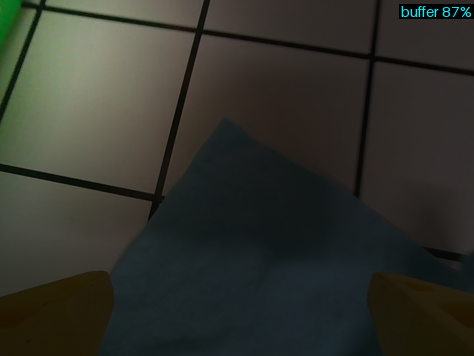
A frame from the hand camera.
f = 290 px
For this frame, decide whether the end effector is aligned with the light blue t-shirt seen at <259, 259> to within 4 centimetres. Yes.
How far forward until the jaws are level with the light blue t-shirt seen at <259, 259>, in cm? 4.2 centimetres.
